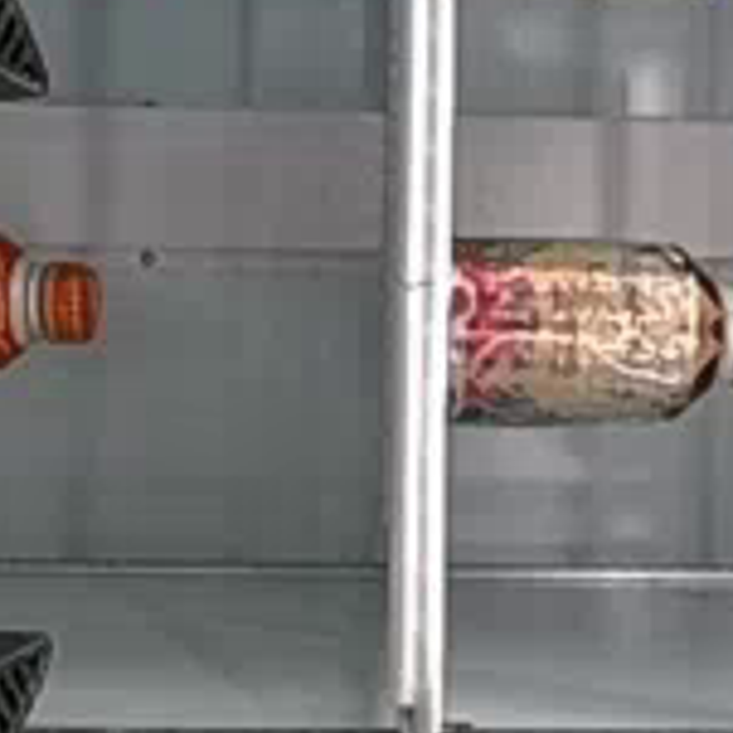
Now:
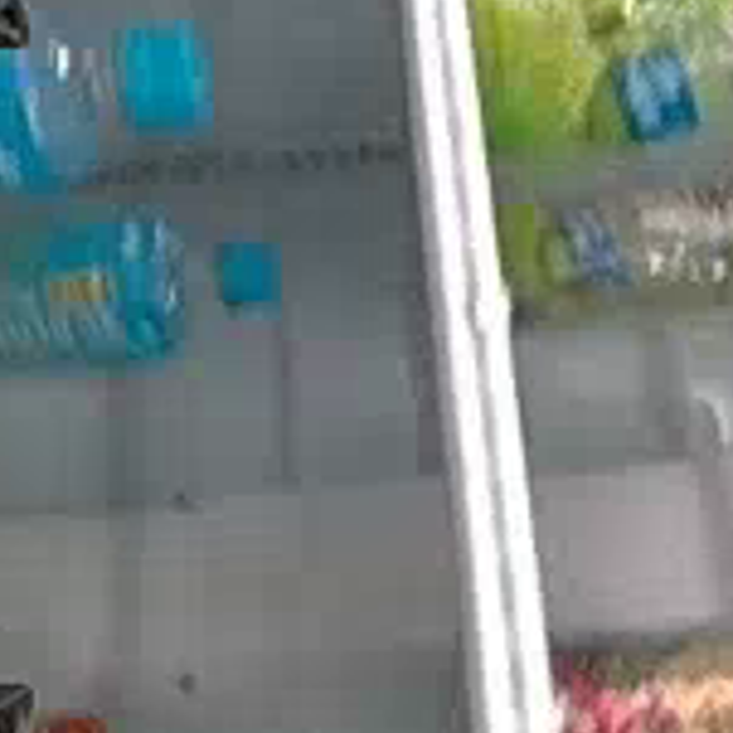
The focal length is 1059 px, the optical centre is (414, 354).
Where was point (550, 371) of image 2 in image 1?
[489, 30]
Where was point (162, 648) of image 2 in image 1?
[131, 226]
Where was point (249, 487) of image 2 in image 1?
[212, 97]
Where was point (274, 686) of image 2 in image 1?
[224, 267]
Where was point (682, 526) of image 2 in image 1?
[579, 175]
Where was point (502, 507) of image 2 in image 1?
[434, 123]
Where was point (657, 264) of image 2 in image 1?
out of view
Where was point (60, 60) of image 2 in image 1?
out of view
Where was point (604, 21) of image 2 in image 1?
out of view
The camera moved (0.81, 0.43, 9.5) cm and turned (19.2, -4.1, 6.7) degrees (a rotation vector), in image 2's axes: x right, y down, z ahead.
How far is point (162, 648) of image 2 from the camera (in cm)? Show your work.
Same point in image 1: (131, 226)
Lens distortion: small
Corrected for the turn = (131, 226) rotated by (-19.2, 4.1, -6.7) degrees = (214, 614)
Parallax in x = 214 - 162 = 52 px
Pixels from centre = 214 - 414 = -200 px
Depth = (focal length · move right - pixels from centre · move ahead) / parallax = (1059 · 0.81 - (-200) · 9.5) / 52 = (857.79 - (-1900)) / 52 = 2757.79 / 52 = 53.0 cm
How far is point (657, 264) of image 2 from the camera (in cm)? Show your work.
Same point in image 1: out of view, so can't triangulate
Estimated depth ≈ 42.1 cm
